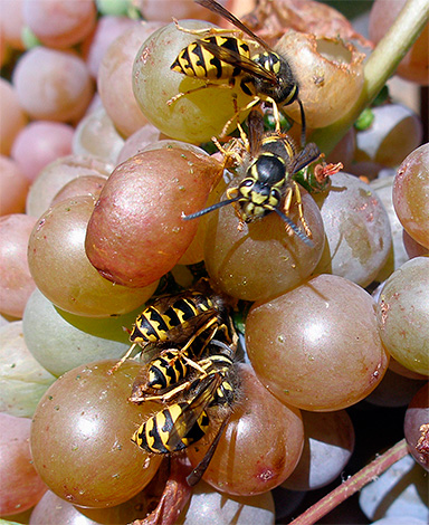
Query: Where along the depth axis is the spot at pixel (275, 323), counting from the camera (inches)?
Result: 3 inches
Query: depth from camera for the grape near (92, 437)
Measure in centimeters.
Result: 8 centimeters
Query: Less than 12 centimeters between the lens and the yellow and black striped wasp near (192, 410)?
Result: yes
